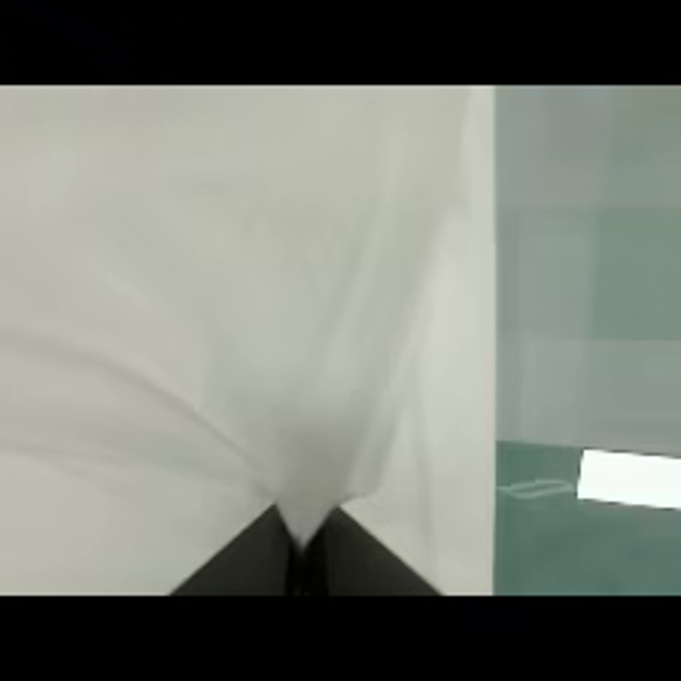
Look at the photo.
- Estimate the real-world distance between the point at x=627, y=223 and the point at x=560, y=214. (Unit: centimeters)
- 1.8 cm.
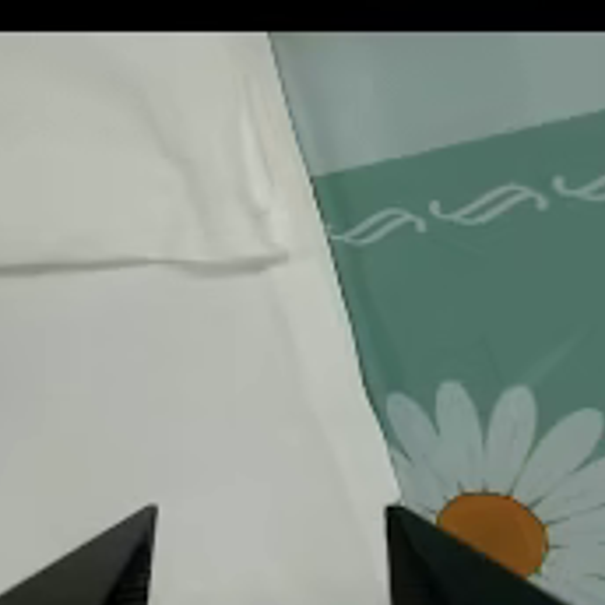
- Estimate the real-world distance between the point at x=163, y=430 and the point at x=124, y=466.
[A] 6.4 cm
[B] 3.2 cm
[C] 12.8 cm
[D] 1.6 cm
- [B] 3.2 cm
